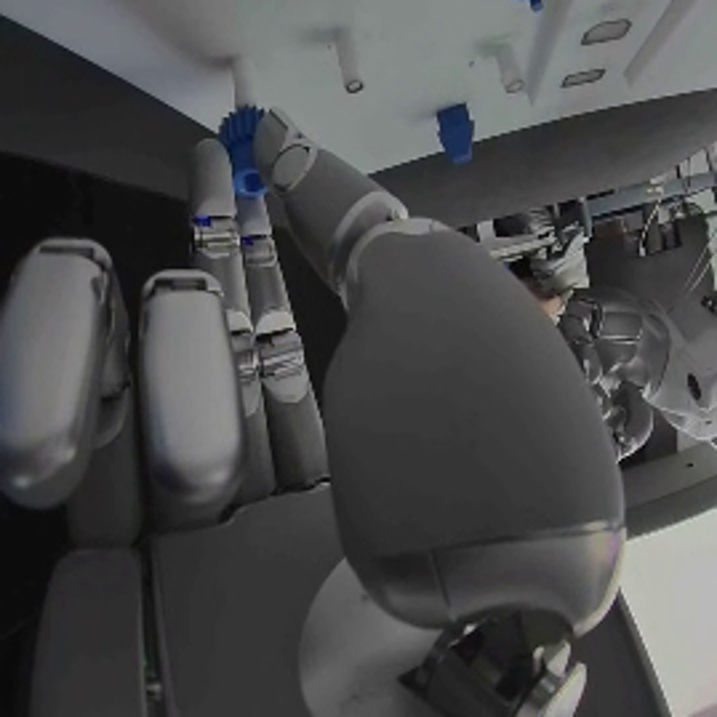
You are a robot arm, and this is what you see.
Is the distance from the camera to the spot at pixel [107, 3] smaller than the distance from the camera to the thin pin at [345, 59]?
yes
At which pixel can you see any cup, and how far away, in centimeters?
This photo doesn't show any cup.
